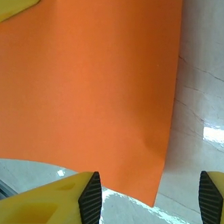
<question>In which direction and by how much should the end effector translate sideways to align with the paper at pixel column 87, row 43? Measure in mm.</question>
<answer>29 millimetres left, roughly.</answer>
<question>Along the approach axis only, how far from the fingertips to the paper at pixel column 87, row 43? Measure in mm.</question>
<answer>About 54 millimetres.</answer>
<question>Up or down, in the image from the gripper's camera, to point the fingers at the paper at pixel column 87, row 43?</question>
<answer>Should be up.</answer>
